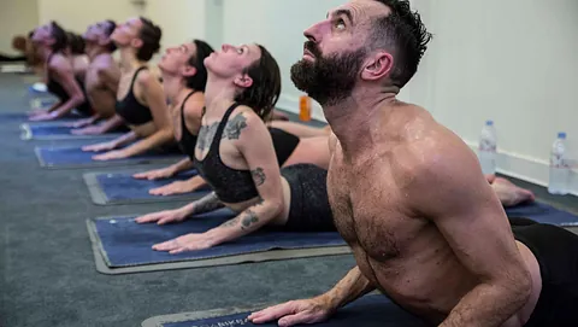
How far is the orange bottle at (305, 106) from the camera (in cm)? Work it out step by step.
Edge pixels: (305, 95), (304, 121)
Real size: about 23.2 cm
Size in pixels = sqrt((305 - 304)^2 + (121 - 95)^2) = 26 px
Focal length: about 710 px
Distance = focal length * real size / size in pixels = 710 * 23.2 / 26 = 633.5 cm
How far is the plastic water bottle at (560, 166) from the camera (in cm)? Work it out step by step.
Edge pixels: (561, 131), (558, 194)
Real size: about 32.7 cm
Size in pixels = sqrt((561 - 558)^2 + (194 - 131)^2) = 63 px
Distance = focal length * real size / size in pixels = 710 * 32.7 / 63 = 368.5 cm
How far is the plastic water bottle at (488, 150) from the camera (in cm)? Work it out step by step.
Edge pixels: (487, 120), (487, 175)
Real size: about 31.4 cm
Size in pixels = 175 - 120 = 55 px
Distance = focal length * real size / size in pixels = 710 * 31.4 / 55 = 405.3 cm
